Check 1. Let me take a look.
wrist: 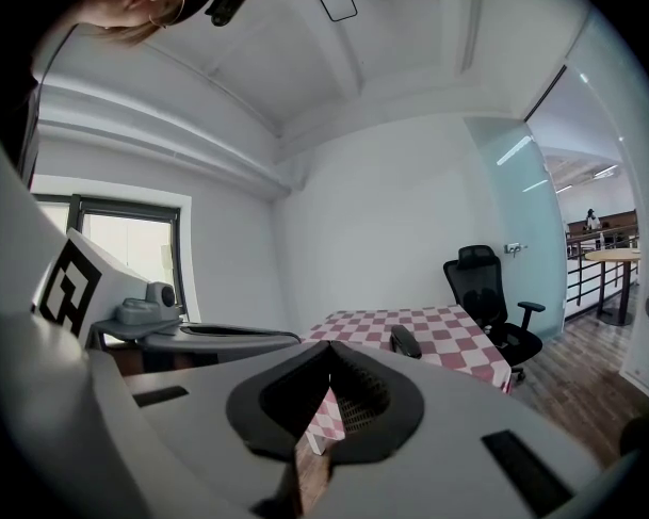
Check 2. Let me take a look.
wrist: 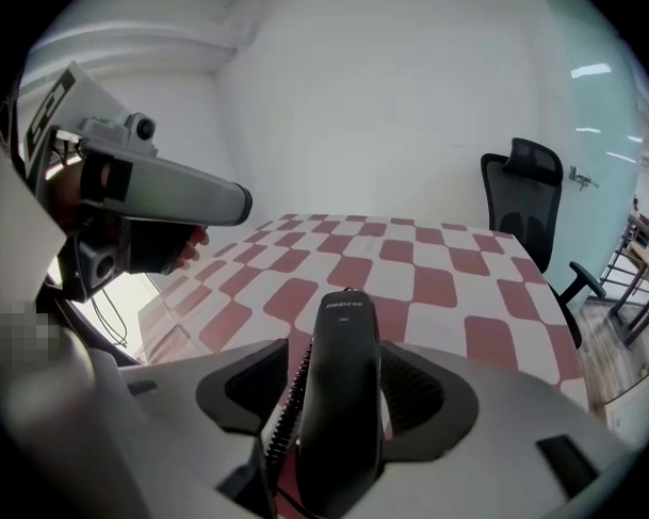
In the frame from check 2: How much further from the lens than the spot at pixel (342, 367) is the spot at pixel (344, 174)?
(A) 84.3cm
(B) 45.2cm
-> (A)
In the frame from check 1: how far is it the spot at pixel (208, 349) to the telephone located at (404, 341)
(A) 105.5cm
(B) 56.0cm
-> (B)
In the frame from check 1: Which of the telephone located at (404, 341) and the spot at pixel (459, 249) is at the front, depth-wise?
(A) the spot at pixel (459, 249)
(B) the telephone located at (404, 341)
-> (B)
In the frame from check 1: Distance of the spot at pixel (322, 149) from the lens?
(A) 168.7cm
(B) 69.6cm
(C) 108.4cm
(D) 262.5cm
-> (A)
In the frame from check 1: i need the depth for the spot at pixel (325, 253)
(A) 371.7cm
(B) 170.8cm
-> (B)
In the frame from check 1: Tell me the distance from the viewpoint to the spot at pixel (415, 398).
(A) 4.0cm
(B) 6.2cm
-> (A)
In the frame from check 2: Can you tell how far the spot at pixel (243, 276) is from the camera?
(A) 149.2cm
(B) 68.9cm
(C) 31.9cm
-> (C)
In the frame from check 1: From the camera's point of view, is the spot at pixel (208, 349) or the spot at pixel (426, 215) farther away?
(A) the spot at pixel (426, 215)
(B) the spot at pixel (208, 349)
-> (A)
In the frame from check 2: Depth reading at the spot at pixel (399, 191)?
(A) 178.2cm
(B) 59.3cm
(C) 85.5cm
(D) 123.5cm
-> (C)
